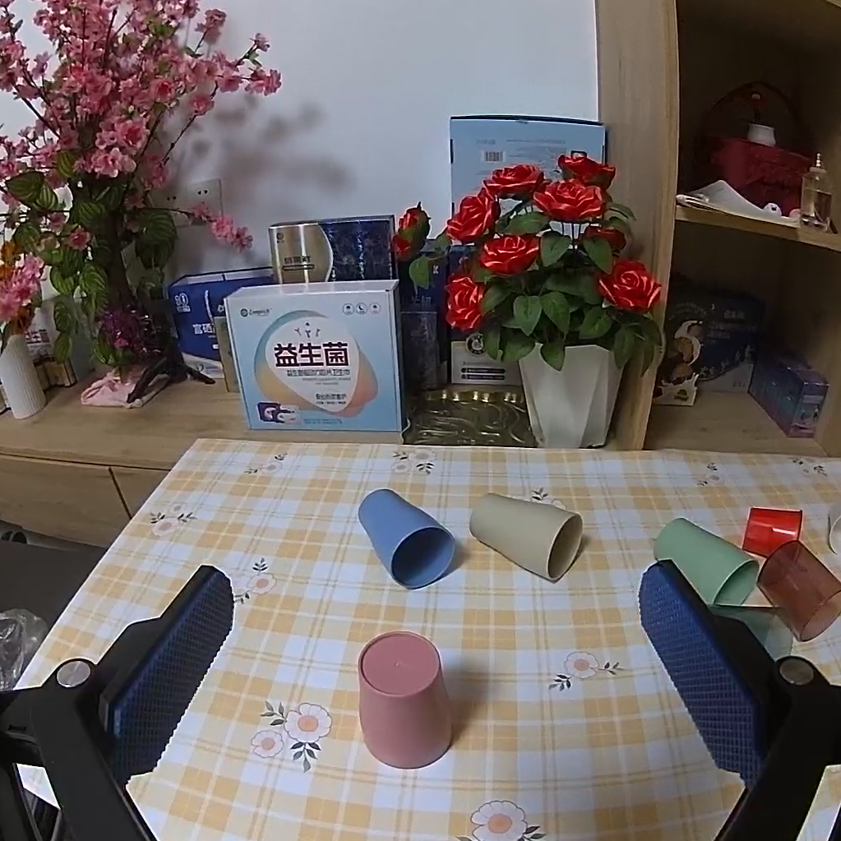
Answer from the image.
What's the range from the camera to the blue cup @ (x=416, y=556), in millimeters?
513 millimeters
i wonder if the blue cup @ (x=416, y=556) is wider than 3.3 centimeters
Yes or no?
yes
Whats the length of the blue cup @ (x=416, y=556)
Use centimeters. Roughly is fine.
11 centimeters
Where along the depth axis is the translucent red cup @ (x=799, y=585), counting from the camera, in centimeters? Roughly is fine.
38 centimeters
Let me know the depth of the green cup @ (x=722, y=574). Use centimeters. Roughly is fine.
39 centimeters
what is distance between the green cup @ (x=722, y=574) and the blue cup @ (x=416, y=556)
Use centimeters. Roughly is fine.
31 centimeters
